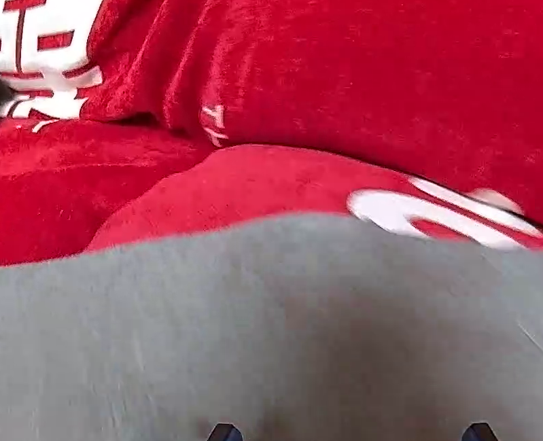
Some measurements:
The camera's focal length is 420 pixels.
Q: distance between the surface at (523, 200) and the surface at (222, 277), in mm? 201mm
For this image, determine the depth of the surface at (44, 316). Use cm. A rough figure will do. 21cm
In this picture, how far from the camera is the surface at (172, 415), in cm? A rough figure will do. 15cm
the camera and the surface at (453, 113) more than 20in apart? No
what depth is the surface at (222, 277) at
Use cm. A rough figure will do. 21cm
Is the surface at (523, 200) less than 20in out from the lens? Yes
